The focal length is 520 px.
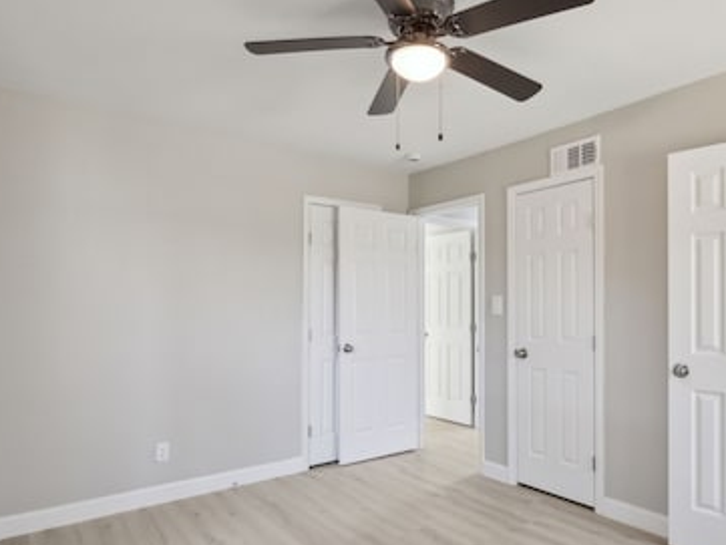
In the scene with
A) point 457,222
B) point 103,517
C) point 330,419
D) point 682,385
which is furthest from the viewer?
point 457,222

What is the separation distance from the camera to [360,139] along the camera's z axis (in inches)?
156

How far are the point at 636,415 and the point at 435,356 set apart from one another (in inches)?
129

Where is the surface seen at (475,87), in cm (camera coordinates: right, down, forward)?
(65, -103, 296)

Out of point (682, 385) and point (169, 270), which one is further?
point (169, 270)

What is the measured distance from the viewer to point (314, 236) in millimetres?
4380

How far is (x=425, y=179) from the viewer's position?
15.6ft

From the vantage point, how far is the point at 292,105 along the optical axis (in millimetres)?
3379

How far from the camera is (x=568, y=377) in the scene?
335 cm

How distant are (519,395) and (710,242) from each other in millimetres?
1692

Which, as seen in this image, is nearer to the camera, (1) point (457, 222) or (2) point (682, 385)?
(2) point (682, 385)

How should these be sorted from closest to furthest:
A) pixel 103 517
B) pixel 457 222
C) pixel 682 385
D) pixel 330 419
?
pixel 682 385 → pixel 103 517 → pixel 330 419 → pixel 457 222

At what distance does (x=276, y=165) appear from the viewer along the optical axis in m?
4.22

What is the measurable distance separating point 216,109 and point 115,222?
0.97 metres

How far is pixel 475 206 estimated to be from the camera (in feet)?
13.9

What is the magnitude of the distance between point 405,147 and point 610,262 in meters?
1.82

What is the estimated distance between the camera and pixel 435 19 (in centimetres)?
194

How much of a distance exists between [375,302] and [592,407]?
2.01 metres

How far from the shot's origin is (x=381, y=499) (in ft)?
11.3

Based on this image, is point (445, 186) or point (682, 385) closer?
point (682, 385)

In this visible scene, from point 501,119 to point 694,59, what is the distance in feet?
3.85

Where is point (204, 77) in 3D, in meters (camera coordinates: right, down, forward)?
(-0.84, -1.05, 3.05)

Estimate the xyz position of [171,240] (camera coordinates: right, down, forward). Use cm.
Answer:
(-128, -20, 378)
